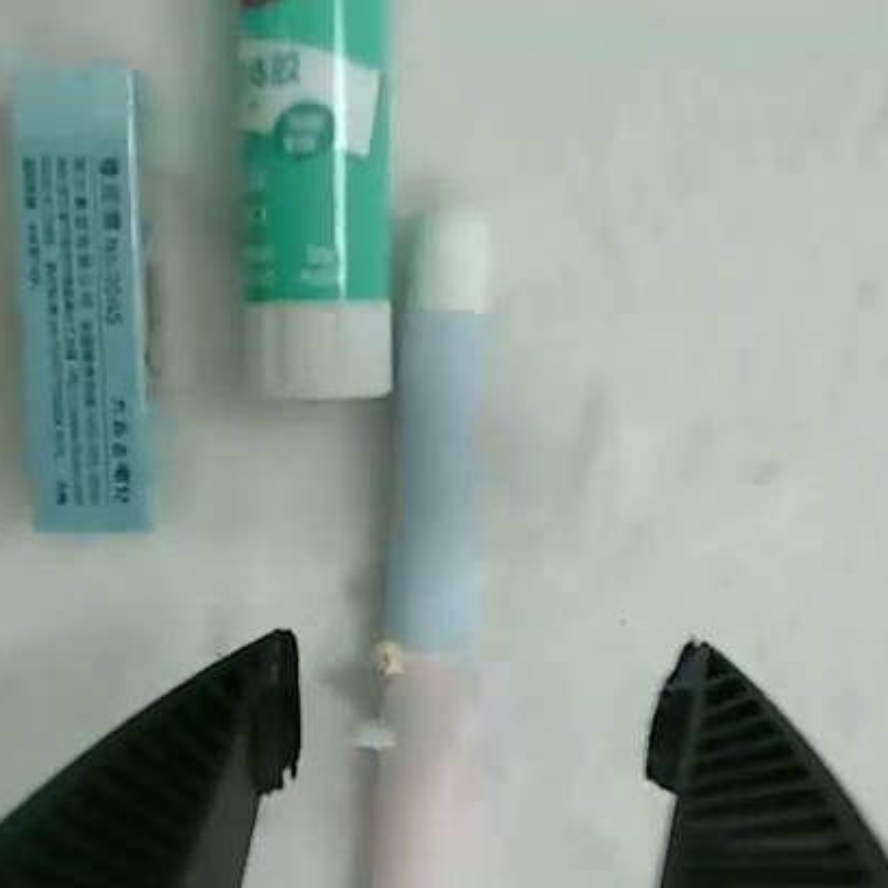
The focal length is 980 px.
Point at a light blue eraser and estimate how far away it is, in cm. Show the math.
Position in the image: (85, 327)
Edges: (69, 70), (95, 532)
Span in pixels = √((95 - 69)² + (532 - 70)²) = 463 px
True span ≈ 7.3 cm
Depth = focal length × true span / span in pixels = 980 × 7.3 / 463 = 15.5 cm
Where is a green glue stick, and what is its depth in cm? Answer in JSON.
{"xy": [316, 196], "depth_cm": 15.1}
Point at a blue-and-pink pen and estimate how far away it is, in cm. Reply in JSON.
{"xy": [434, 547], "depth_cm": 18.0}
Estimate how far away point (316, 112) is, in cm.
14.9
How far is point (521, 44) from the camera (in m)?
0.170
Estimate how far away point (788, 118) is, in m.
0.178
